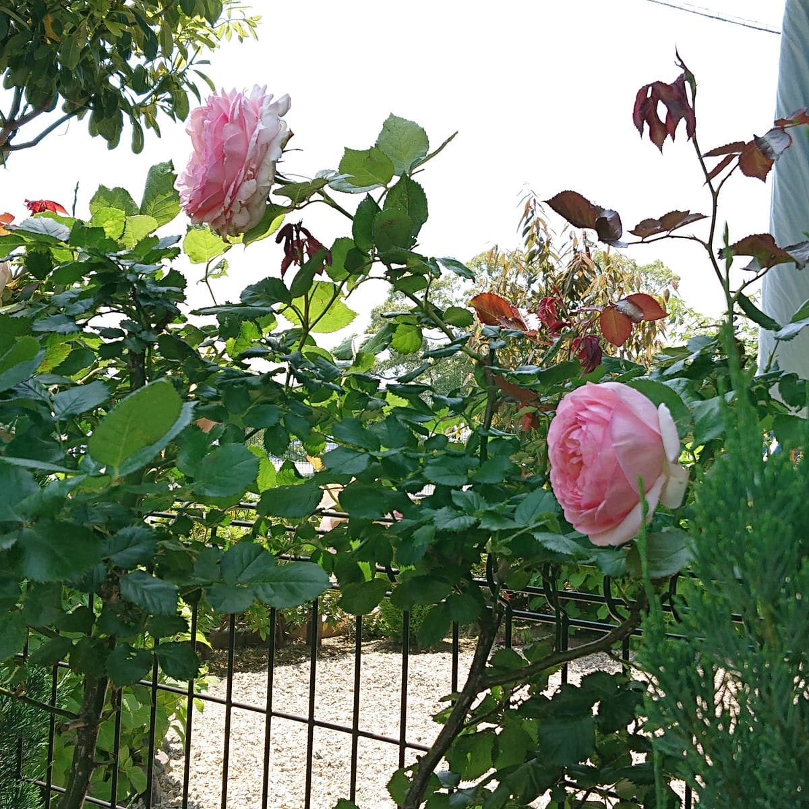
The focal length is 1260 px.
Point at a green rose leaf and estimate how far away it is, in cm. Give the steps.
Position in the image: (139, 427)
Edges: (96, 460), (178, 396)
Apparent span = sqrt((178 - 96)**2 + (460 - 396)**2) = 104 px
Actual span ~ 5.3 cm
Distance = focal length * actual span / apparent span = 1260 * 5.3 / 104 = 64.2 cm
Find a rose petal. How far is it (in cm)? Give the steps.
Position in the image: (630, 520)
Edges: (602, 546), (664, 481)
Apparent span = sqrt((664 - 602)**2 + (546 - 481)**2) = 90 px
Actual span ~ 5.2 cm
Distance = focal length * actual span / apparent span = 1260 * 5.2 / 90 = 72.8 cm
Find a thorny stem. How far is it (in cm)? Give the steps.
Position in the image: (572, 654)
Edges: (481, 689), (640, 619)
Apparent span = sqrt((640 - 481)**2 + (689 - 619)**2) = 174 px
Actual span ~ 12.4 cm
Distance = focal length * actual span / apparent span = 1260 * 12.4 / 174 = 89.8 cm
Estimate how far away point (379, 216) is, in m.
0.927
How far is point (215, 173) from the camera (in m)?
0.925
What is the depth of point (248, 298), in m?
0.986
